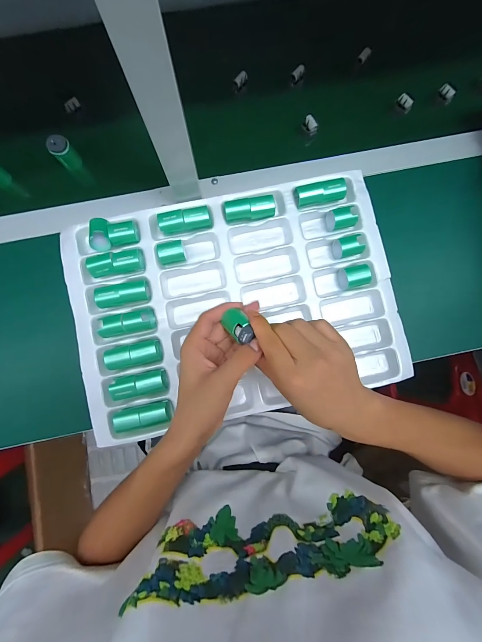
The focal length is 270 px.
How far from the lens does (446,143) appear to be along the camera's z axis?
1.460ft

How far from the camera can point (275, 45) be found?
1.337 feet

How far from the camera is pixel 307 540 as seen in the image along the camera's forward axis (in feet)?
0.852

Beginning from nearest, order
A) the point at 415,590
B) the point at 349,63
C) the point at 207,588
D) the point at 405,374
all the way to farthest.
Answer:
the point at 415,590 < the point at 207,588 < the point at 405,374 < the point at 349,63

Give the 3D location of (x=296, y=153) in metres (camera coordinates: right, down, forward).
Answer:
(0.096, -0.294, 0.475)

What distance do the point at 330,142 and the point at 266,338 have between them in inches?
16.14

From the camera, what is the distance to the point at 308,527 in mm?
278

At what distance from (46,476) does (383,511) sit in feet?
2.780

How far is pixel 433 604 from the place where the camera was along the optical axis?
18.7 centimetres

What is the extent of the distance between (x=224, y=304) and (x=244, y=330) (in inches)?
1.76

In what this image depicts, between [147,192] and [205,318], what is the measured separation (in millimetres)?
247

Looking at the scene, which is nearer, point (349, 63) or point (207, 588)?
point (207, 588)

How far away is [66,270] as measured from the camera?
38.4 cm

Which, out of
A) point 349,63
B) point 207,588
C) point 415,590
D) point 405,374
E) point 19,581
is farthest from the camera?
point 349,63

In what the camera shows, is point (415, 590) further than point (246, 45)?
No

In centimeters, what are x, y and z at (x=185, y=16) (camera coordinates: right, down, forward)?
(-7.5, -41.4, 36.9)

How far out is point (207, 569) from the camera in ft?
0.790

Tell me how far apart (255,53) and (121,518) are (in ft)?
2.127

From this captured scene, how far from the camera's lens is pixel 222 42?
39.4 centimetres

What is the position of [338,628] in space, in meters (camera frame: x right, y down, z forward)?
(0.066, 0.208, 0.183)

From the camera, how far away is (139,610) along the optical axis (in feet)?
0.684

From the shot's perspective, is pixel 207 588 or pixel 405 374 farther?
pixel 405 374

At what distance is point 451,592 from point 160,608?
216 millimetres
